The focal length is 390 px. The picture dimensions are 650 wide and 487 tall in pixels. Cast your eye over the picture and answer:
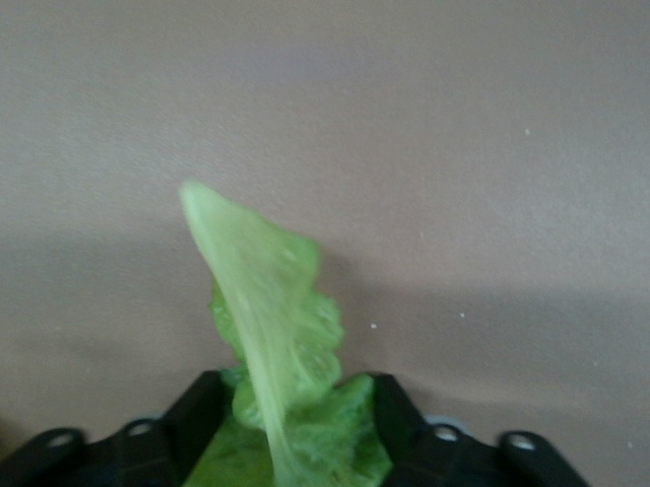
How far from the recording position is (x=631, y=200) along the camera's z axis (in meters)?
0.142

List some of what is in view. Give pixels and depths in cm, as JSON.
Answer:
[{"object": "leaf", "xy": [274, 335], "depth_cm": 11.7}]

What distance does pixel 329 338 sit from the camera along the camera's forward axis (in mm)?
124

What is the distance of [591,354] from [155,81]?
0.192m

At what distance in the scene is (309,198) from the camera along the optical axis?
146mm

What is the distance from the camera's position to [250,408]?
0.411 feet

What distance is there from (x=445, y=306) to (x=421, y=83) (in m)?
0.083

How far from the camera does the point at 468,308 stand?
5.69 inches

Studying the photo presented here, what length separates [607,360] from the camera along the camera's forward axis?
0.143 m

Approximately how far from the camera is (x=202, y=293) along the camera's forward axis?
0.148m

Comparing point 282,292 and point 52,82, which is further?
point 52,82

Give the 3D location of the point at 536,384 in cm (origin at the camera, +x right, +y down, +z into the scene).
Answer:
(7.7, 5.1, 14.4)

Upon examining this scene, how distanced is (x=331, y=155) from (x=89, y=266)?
10.2 centimetres

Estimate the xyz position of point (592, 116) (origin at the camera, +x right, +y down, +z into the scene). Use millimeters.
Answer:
(97, -47, 142)

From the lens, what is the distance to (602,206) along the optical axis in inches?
5.60

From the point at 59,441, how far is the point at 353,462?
0.087m

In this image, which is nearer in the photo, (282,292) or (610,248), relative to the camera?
(282,292)
